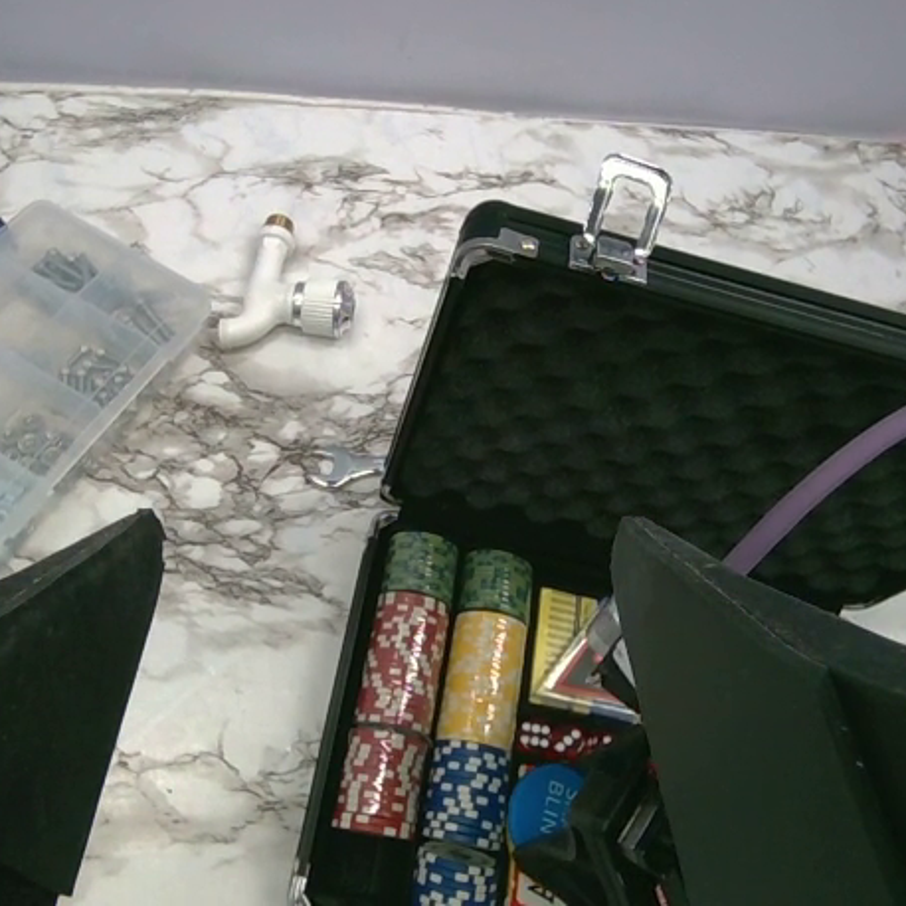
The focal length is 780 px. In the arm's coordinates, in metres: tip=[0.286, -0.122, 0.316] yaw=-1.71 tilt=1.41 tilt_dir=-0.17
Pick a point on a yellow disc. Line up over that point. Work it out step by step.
Yellow disc: pixel (485, 653)
Where the gripper would land: (294, 763)
Error right in the image: about 0.091 m
Error up in the image: about 0.050 m
Image right, in the arm's axes = (cos(yaw), sin(yaw)) = (cos(-1.71), sin(-1.71)) = (-0.139, -0.990)
Image up, in the arm's axes = (-sin(yaw), cos(yaw)) = (0.990, -0.139)
Move = error right * image right + error up * image up = 0.091 * (-0.139, -0.990) + 0.050 * (0.990, -0.139) = (0.037, -0.097) m
New position = tip + move = (0.286, -0.122) + (0.037, -0.097) = (0.323, -0.219) m
Distance to move = sqrt(0.037^2 + (-0.097)^2) = 0.104 m
Lined up to begin with (within 0.02 m)? 0.104 >= 0.02, so no
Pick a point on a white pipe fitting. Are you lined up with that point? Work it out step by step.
White pipe fitting: pixel (319, 307)
Where the gripper would land: (294, 763)
Error right in the image: about -0.009 m (measured parallel to the ground, though from here the point appears right of the landing spot)
Error up in the image: about 0.270 m
Image right, in the arm's axes = (cos(yaw), sin(yaw)) = (cos(-1.71), sin(-1.71)) = (-0.139, -0.990)
Image up, in the arm's axes = (-sin(yaw), cos(yaw)) = (0.990, -0.139)
Move = error right * image right + error up * image up = -0.009 * (-0.139, -0.990) + 0.270 * (0.990, -0.139) = (0.269, -0.029) m
New position = tip + move = (0.286, -0.122) + (0.269, -0.029) = (0.555, -0.151) m
Distance to move = sqrt(0.269^2 + (-0.029)^2) = 0.271 m
Lined up (within 0.02 m)? 0.271 >= 0.02, so no
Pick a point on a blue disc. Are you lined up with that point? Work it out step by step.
Blue disc: pixel (543, 796)
Where the gripper would land: (294, 763)
Error right in the image: about 0.120 m
Error up in the image: about -0.016 m
Image right, in the arm's axes = (cos(yaw), sin(yaw)) = (cos(-1.71), sin(-1.71)) = (-0.139, -0.990)
Image up, in the arm's axes = (-sin(yaw), cos(yaw)) = (0.990, -0.139)
Move = error right * image right + error up * image up = 0.120 * (-0.139, -0.990) + (-0.016) * (0.990, -0.139) = (-0.033, -0.117) m
New position = tip + move = (0.286, -0.122) + (-0.033, -0.117) = (0.253, -0.239) m
Distance to move = sqrt((-0.033)^2 + (-0.117)^2) = 0.122 m
Lined up (within 0.02 m)? 0.122 >= 0.02, so no
